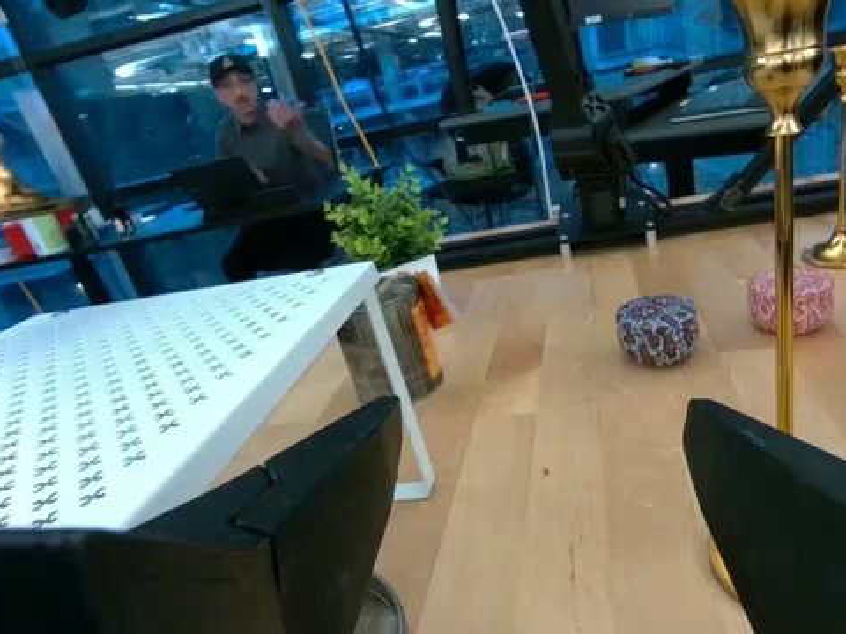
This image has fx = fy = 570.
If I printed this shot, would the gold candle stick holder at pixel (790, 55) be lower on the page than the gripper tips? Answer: no
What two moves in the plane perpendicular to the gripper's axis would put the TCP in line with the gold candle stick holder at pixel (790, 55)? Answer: 9.0 centimeters to the right, 7.5 centimeters up
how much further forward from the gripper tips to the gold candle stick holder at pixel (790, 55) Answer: 11.1 centimeters
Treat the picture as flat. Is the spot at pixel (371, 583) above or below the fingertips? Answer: below
